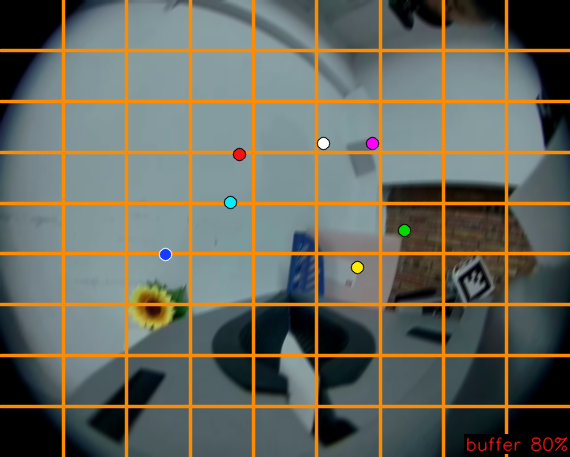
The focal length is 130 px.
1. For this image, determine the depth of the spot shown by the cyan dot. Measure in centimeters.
36.8 cm
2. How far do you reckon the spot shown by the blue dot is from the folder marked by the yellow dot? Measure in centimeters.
45.2 cm
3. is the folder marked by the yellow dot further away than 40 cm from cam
No
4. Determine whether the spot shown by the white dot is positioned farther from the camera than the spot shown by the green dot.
No
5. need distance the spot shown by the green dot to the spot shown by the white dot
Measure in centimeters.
77.0 cm
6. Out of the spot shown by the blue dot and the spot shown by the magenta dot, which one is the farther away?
The spot shown by the magenta dot
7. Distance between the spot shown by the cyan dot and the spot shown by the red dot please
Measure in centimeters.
15.4 cm
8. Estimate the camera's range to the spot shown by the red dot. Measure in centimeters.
36.8 cm
